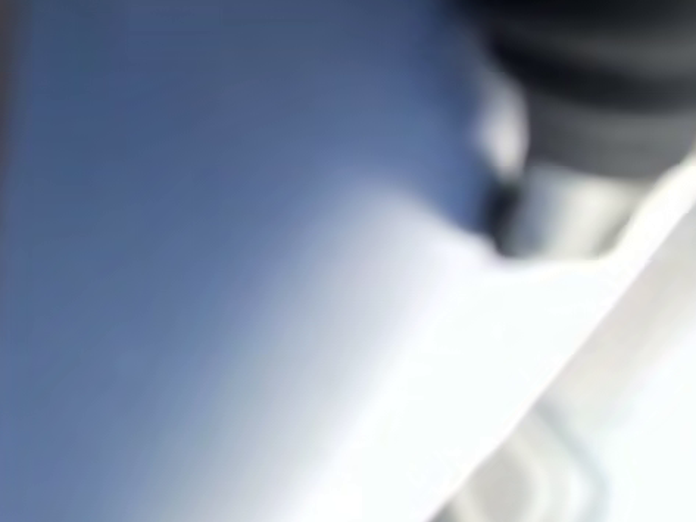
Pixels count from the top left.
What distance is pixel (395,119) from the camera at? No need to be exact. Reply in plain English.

Maybe 85 mm.

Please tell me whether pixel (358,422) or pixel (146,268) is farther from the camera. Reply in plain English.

My answer is pixel (358,422).

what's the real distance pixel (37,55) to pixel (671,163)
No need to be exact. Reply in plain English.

Estimated: 110 mm.

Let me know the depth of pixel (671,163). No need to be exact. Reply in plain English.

Somewhere near 84 mm.

